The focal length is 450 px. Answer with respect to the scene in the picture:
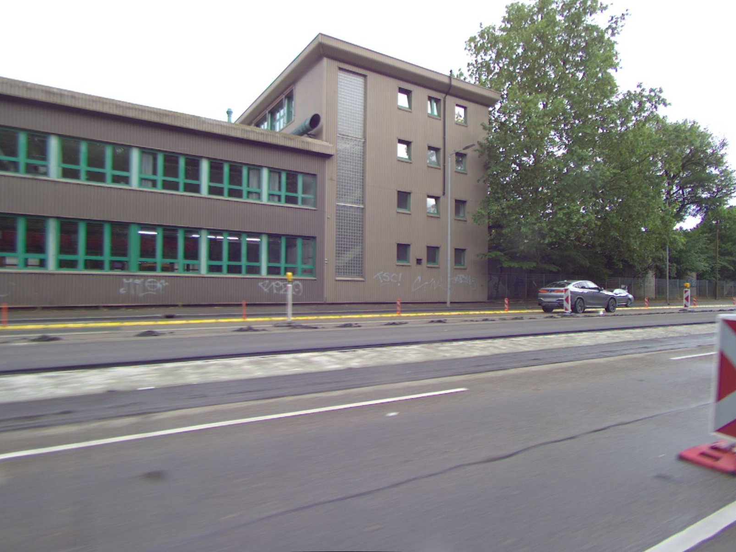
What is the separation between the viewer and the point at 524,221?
1381 inches

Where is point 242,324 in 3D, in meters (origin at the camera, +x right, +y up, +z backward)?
(-3.77, -1.41, -13.40)

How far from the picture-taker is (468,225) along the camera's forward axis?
1445 inches

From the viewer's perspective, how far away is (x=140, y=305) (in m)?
23.4

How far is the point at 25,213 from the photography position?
819 inches

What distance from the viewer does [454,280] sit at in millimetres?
35869

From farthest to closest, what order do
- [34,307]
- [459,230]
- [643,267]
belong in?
[643,267] > [459,230] > [34,307]

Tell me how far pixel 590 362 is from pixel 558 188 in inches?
1133

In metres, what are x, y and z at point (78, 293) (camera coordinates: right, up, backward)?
(-14.38, -0.84, -21.89)

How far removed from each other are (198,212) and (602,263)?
3975 cm

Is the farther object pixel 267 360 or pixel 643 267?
pixel 643 267

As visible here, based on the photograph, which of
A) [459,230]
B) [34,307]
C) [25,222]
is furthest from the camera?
[459,230]

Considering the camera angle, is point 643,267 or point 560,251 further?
point 643,267

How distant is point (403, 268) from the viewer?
33009 millimetres

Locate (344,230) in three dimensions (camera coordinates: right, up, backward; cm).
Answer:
(-163, 298, -3060)

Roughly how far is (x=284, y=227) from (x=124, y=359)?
809 inches

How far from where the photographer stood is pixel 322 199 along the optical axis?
29.4m

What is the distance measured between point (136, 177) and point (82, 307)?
6972 millimetres

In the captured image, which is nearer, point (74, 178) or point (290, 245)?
point (74, 178)

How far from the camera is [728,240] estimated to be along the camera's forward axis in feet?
207

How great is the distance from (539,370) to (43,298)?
22.7 meters

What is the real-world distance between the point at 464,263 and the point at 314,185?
14.0 metres

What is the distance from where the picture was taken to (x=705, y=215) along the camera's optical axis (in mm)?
66946
